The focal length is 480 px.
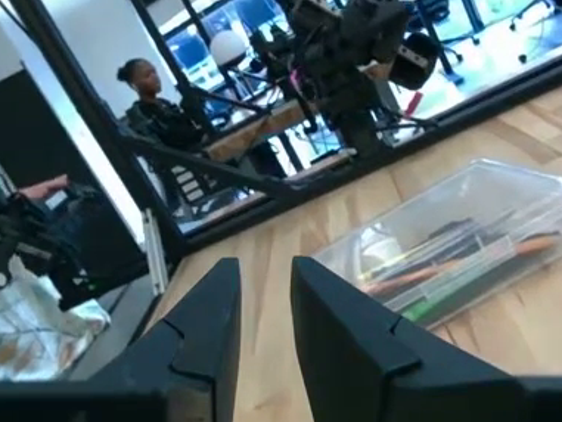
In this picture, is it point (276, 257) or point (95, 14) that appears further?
point (95, 14)

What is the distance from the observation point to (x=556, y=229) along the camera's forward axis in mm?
397

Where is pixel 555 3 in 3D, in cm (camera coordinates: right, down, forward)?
(209.0, -159.2, 387.4)

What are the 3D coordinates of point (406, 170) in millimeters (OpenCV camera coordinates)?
(174, -57, 699)

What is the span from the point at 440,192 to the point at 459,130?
0.197 meters

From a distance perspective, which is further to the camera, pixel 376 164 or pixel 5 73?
pixel 5 73

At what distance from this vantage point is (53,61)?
72.5 cm

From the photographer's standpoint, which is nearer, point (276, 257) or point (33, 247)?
point (276, 257)

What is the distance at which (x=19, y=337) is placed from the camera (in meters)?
3.126

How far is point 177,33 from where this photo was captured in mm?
3087

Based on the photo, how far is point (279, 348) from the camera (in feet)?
1.521

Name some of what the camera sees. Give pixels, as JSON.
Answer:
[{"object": "person", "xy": [142, 86]}]

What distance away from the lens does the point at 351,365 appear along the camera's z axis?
0.242 ft

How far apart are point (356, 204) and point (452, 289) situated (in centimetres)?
30.5

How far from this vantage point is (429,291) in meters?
0.387

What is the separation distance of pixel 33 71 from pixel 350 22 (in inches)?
140.80

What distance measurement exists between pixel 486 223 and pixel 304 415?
247 mm

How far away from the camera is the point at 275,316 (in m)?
0.520
